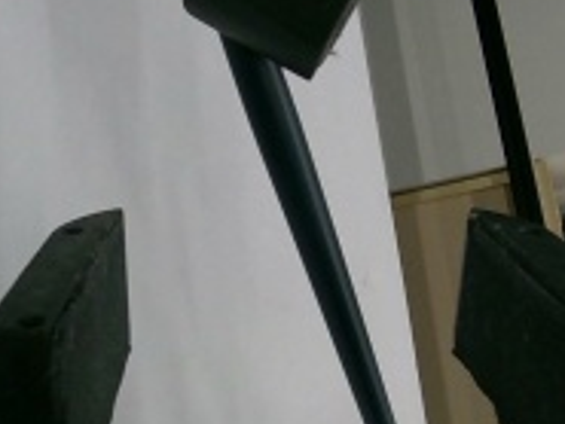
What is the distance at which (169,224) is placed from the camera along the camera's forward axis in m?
0.191

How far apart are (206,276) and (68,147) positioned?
67 mm

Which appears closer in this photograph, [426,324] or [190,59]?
[190,59]

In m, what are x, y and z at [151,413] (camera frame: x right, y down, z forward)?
(-0.033, 0.050, 0.164)

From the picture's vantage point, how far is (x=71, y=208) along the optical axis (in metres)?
0.152

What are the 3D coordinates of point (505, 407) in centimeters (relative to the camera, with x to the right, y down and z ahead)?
(3.1, 2.7, 9.5)

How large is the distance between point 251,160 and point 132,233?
9.5 cm

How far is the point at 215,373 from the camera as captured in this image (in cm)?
19.8

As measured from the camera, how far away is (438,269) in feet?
4.886

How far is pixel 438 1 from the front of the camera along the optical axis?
1.575 metres

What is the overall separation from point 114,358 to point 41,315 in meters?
0.026

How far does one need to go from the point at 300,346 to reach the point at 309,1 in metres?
0.196

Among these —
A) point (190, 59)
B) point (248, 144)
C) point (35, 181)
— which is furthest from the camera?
point (248, 144)

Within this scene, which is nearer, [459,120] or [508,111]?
[508,111]

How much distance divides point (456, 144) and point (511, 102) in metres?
0.337

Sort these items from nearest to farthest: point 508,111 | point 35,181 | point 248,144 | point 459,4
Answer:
point 35,181, point 248,144, point 508,111, point 459,4

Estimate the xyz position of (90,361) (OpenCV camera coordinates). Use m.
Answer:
(-0.023, 0.018, 0.077)

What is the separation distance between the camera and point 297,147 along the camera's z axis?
0.364 ft

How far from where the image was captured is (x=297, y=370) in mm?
258

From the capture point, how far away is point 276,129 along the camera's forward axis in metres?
0.108

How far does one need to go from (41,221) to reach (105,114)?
1.67 inches

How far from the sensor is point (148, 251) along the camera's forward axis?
0.178 metres

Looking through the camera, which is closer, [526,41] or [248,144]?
[248,144]
